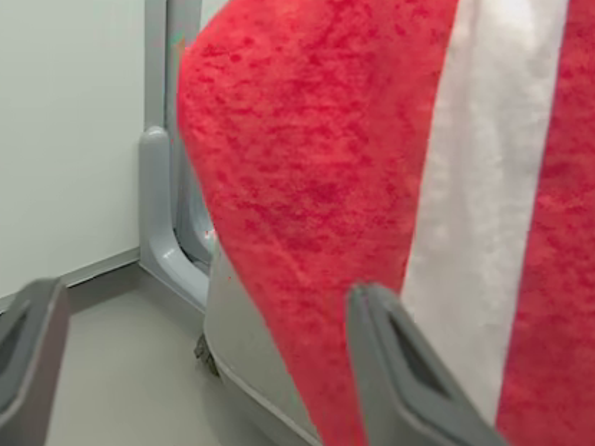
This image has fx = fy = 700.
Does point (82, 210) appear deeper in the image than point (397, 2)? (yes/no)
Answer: yes
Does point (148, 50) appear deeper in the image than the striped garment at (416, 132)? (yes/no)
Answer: yes
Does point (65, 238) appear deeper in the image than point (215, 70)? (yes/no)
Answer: yes
